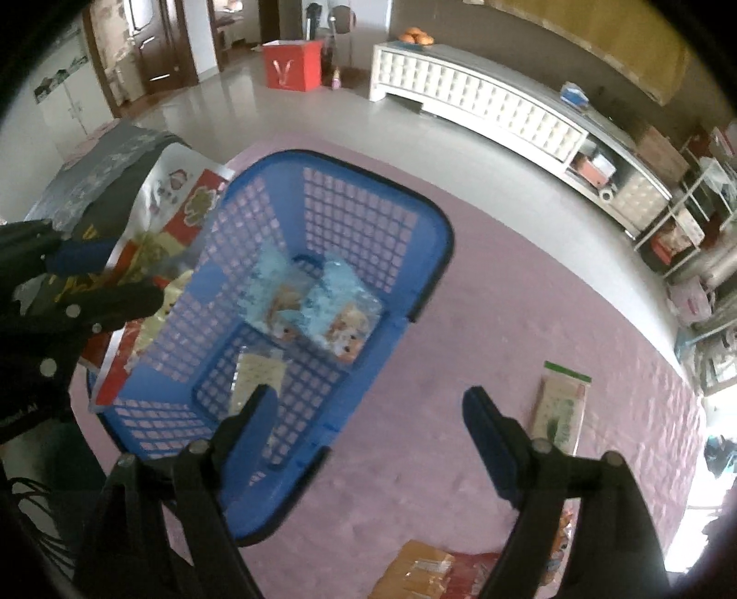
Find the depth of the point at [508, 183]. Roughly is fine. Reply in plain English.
From where the picture was taken, the point at [508, 183] is about 1077mm away.
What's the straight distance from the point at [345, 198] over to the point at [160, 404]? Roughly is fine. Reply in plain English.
The distance separating the point at [345, 198] and the point at [160, 404] is roughly 249mm.
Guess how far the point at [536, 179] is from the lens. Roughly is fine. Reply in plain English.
The distance between the camera and the point at [536, 179] comes out to 1119mm.
